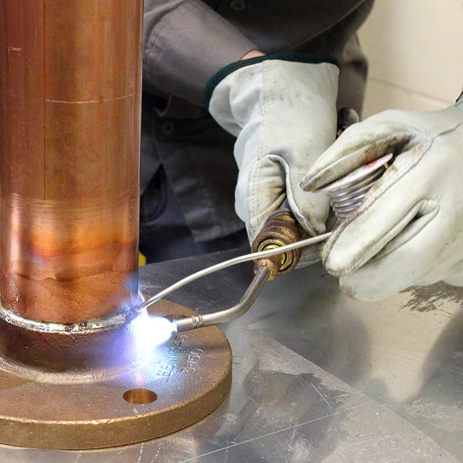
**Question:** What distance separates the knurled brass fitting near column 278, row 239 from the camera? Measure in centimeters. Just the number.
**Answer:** 75.5

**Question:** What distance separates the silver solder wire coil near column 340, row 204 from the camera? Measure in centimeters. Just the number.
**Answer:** 74.5

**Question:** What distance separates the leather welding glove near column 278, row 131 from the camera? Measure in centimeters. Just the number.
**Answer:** 87.2

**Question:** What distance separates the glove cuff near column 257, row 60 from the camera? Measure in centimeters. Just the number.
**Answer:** 91.2

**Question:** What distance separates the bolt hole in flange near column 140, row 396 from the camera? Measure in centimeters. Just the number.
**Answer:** 67.9

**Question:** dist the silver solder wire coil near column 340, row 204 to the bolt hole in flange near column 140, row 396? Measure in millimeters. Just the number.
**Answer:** 188

